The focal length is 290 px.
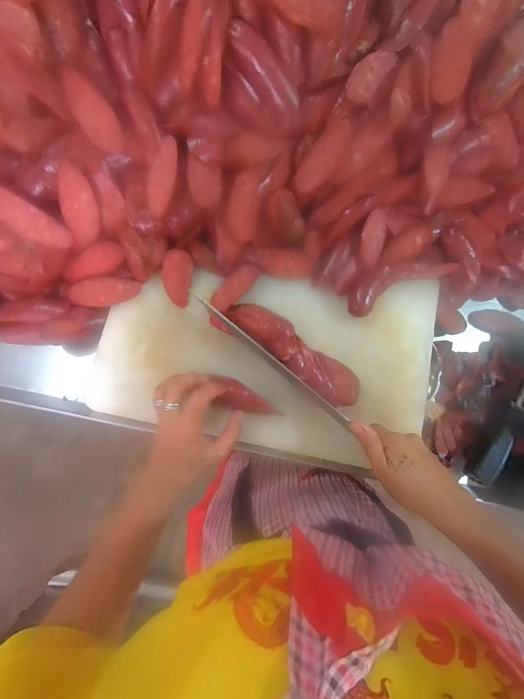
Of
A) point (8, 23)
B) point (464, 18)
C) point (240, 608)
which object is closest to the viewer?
point (240, 608)

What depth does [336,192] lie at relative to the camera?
35.5cm

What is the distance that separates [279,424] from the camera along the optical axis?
373 mm

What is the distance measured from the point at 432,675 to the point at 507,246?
0.448 m

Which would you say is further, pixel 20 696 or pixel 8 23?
pixel 8 23

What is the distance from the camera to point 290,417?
0.375 m

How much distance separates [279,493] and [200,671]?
257 mm

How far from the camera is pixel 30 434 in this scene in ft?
3.640

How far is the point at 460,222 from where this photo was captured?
14.92 inches

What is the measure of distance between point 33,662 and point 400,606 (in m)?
0.252

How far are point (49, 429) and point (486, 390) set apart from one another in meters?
1.368

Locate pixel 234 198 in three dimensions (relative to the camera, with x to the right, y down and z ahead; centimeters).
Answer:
(-3.3, -18.1, 34.4)

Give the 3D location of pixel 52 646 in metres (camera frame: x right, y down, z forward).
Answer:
(-0.153, 0.217, 0.209)

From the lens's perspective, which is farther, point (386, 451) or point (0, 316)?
point (0, 316)

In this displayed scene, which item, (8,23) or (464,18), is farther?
(464,18)

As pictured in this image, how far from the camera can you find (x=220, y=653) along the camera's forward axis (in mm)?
159

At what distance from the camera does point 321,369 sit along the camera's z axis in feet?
1.160

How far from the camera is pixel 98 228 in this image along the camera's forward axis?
0.332 meters

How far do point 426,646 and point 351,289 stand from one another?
33.5cm

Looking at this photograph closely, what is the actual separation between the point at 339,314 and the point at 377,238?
0.117 meters

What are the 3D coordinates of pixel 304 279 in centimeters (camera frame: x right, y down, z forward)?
(5.9, -9.6, 39.3)

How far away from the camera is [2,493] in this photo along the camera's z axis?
1074 mm

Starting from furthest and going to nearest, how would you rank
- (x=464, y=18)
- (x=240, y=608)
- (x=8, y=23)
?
(x=464, y=18)
(x=8, y=23)
(x=240, y=608)
